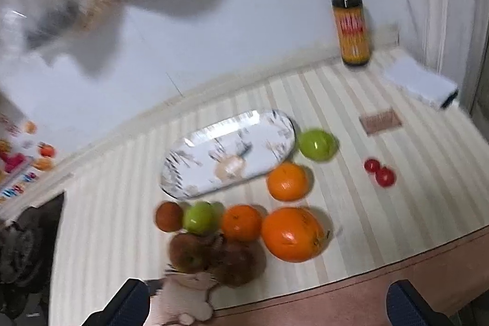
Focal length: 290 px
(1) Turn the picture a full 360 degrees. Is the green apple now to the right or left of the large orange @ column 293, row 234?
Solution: left
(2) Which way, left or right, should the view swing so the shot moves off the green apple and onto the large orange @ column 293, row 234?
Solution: right
